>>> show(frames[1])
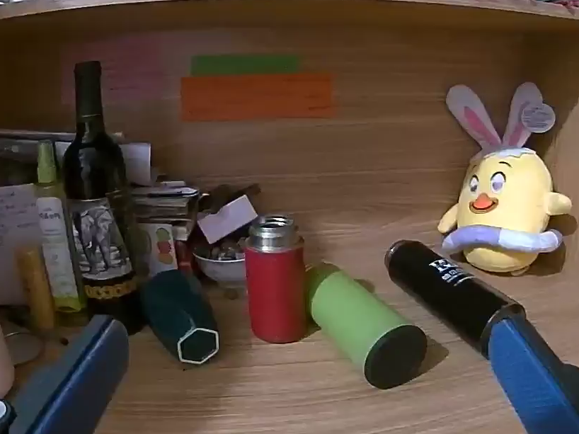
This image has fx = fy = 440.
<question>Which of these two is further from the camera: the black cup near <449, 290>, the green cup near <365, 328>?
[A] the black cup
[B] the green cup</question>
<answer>A</answer>
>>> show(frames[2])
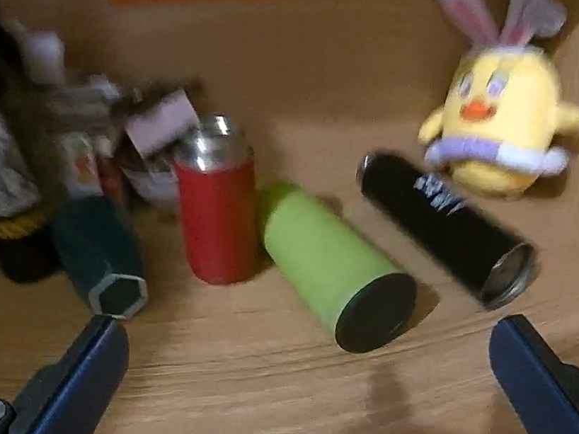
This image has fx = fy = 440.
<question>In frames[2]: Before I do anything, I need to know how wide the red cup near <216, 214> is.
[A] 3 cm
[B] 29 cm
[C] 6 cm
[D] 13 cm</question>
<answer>C</answer>
